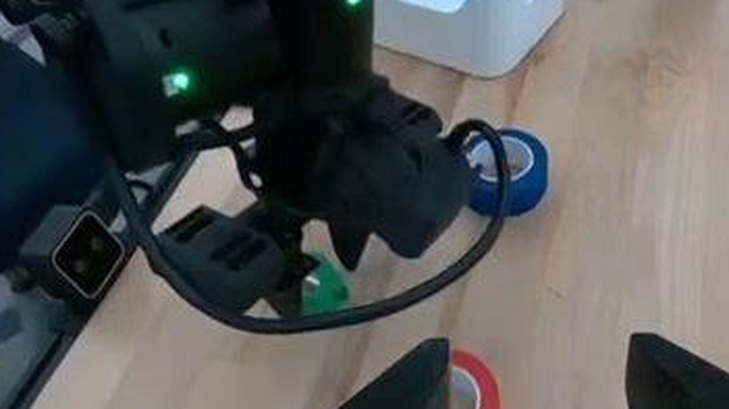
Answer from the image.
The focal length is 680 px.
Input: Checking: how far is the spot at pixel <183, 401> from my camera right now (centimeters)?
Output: 39.8 cm
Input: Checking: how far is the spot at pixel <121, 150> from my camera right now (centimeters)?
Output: 24.6 cm
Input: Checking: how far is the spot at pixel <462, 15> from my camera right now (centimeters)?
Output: 49.8 cm
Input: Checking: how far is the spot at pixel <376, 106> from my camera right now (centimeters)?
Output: 31.0 cm
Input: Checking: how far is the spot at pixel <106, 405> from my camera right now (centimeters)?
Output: 40.7 cm
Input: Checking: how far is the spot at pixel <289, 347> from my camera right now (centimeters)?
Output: 40.7 cm
